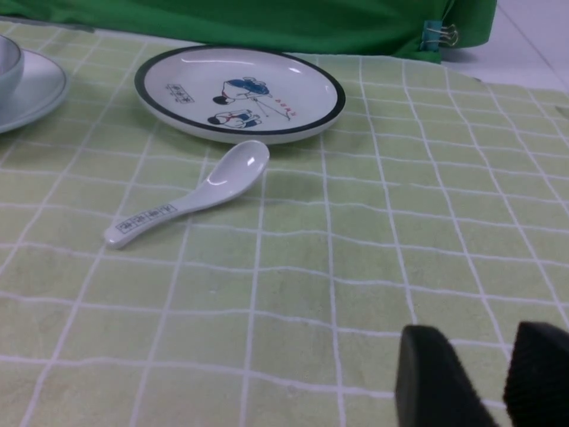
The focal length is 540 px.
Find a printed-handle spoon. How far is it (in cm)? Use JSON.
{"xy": [194, 196], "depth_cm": 37.7}
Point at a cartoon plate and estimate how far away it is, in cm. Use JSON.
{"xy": [242, 92], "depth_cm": 51.3}
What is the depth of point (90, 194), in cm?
37.5
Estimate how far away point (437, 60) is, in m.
0.626
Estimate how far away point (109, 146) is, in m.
0.426
